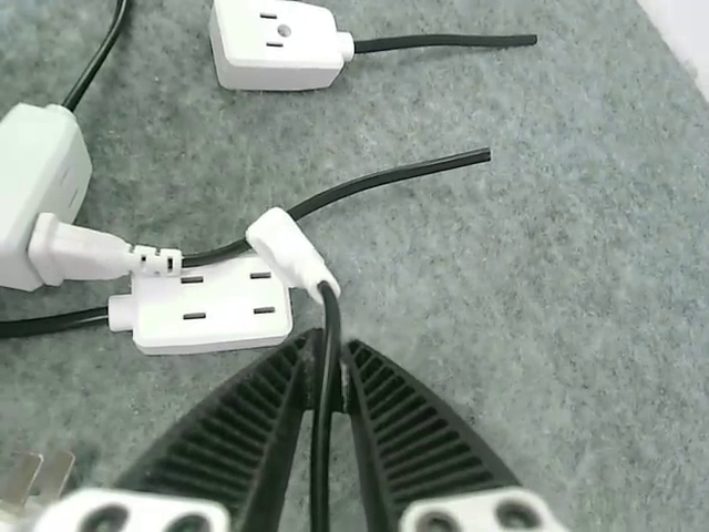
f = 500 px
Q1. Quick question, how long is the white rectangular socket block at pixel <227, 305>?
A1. around 5.6 centimetres

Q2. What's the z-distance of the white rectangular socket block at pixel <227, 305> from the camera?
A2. around 16.1 centimetres

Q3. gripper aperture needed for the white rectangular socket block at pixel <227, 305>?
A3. around 2.7 centimetres

